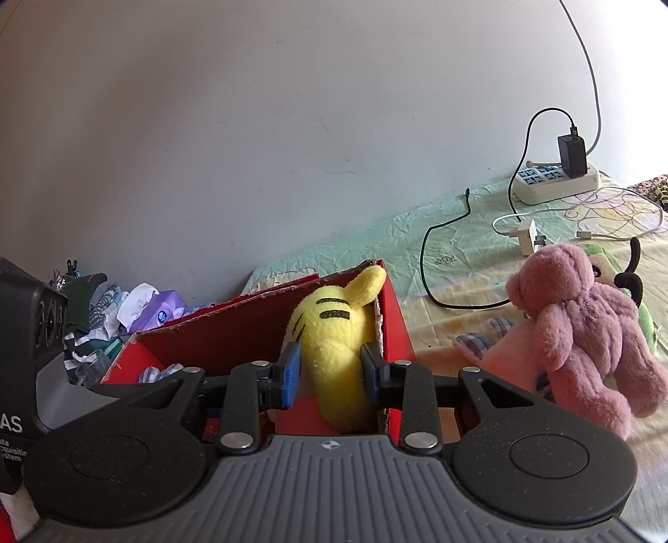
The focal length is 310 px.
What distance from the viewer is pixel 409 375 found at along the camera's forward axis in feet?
0.292

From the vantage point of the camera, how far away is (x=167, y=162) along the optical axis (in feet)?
1.945

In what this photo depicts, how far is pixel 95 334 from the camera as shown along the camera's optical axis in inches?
21.53

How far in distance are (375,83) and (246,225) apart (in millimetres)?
399

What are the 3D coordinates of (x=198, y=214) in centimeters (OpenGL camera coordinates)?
(-30.5, 12.8, -65.4)

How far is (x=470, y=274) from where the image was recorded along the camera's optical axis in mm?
381

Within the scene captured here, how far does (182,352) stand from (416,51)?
61.4 cm

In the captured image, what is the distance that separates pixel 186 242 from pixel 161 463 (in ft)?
2.397

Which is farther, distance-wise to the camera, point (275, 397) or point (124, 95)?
point (124, 95)

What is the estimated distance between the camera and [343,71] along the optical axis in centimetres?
49.8

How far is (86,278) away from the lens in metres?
0.597

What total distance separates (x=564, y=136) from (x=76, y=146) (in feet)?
3.500

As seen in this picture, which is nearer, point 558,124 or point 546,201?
point 546,201

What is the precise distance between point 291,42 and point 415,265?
464mm

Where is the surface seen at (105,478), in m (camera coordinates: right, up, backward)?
(-0.040, -0.037, -0.035)

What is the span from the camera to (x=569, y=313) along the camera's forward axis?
0.160m

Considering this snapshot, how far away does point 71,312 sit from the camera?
0.520 meters

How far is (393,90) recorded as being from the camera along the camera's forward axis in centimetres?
51.1

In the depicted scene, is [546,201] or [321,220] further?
[321,220]

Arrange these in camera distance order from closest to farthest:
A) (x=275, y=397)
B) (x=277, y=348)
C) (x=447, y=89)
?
(x=275, y=397)
(x=277, y=348)
(x=447, y=89)

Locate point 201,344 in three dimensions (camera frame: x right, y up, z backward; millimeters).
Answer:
(-136, -75, -298)

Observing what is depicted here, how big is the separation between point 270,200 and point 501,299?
485 mm

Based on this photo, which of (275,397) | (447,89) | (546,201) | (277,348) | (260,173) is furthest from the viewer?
(260,173)
